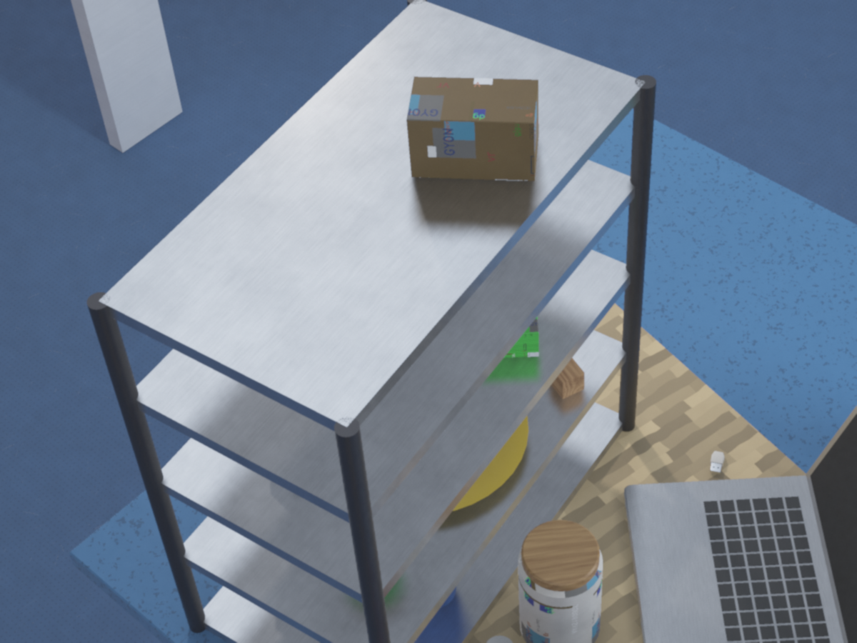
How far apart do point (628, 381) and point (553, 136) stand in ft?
1.515

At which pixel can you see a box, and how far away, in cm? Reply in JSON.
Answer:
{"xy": [473, 128], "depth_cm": 146.2}

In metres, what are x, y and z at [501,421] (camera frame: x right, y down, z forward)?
(0.075, 0.102, 1.654)

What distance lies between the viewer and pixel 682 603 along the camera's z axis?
1808 millimetres

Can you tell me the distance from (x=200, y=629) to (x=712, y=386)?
2.294 ft

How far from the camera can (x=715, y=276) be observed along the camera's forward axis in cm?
215.3

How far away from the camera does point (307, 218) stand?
4.881ft

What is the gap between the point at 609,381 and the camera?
1.868 metres

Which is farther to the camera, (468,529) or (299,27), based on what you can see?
(299,27)

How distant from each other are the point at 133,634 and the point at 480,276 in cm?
160.9

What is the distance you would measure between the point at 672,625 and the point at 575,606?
15.1 centimetres

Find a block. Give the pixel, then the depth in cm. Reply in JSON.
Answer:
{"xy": [569, 380], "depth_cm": 182.0}

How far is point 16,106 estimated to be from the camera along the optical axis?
12.468 feet

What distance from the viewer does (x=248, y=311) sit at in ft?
4.639

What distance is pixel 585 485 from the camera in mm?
1938

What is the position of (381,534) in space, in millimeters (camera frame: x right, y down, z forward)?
(-46, 206, 1569)

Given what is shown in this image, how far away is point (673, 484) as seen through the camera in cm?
191.7

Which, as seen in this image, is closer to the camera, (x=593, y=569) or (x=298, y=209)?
(x=298, y=209)

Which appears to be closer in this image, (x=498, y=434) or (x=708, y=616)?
(x=498, y=434)
